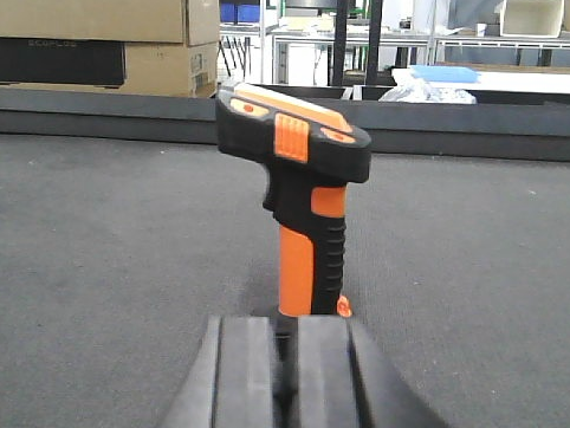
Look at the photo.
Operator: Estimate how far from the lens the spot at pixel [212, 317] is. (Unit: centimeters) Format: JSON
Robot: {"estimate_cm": 46.2}
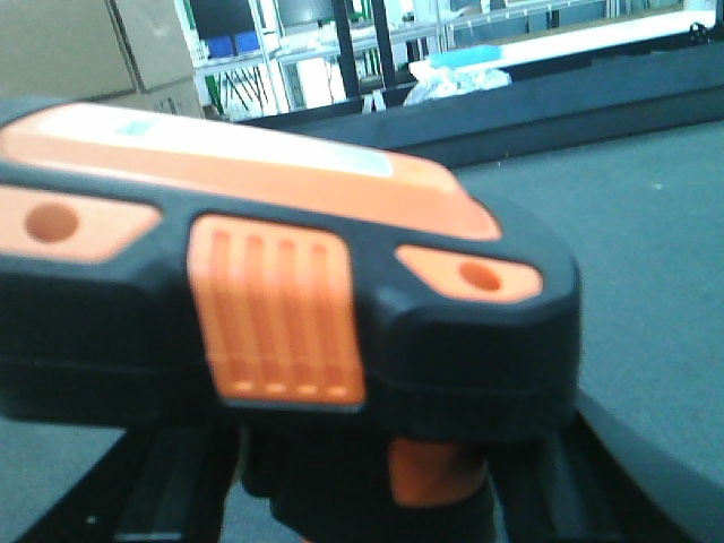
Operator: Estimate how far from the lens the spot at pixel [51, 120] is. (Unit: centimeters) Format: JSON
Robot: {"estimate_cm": 8.2}
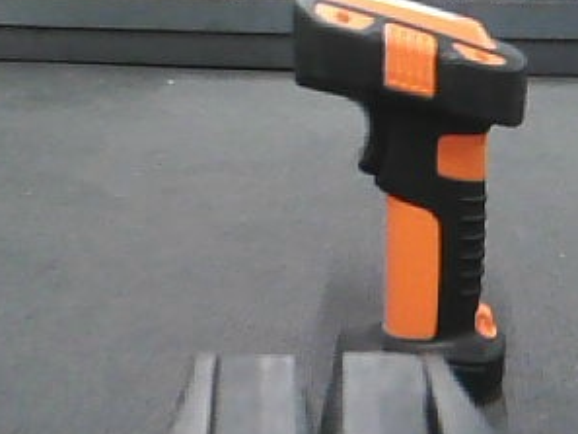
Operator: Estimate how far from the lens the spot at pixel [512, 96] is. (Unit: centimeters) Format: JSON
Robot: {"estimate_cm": 37.4}
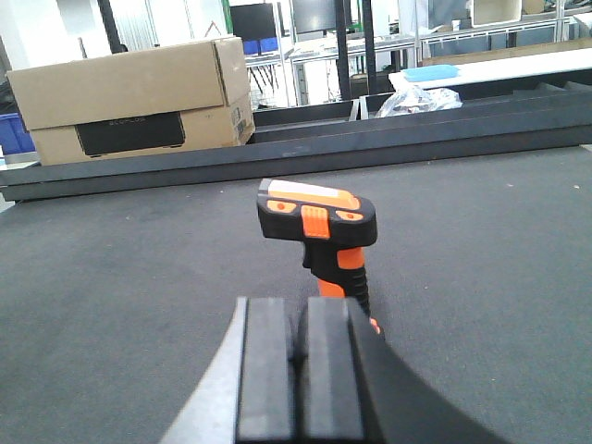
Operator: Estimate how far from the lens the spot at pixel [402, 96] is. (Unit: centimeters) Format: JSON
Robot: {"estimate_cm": 174.3}
